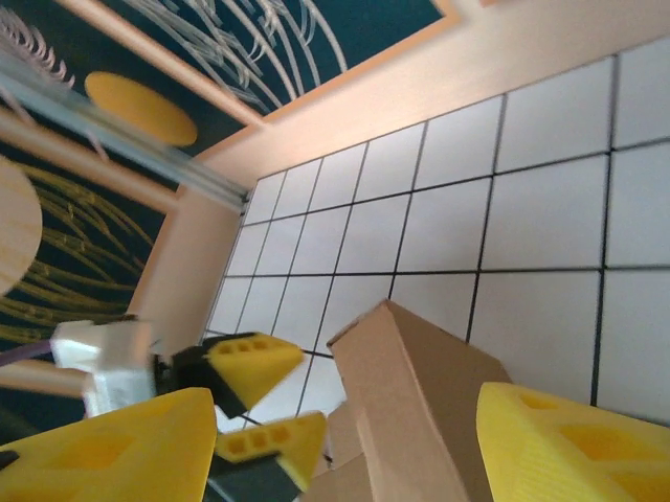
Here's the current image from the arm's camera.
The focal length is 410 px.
Operator: Right or left: which way to slide the gripper toward the box at (412, 379)? Return JSON.
Robot: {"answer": "right"}
Operator: Ignoring left-right and up-down, how far ahead of the fingers along the gripper's pointing direction is the box at (412, 379) in cm? Return JSON.
Robot: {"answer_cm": 8.7}
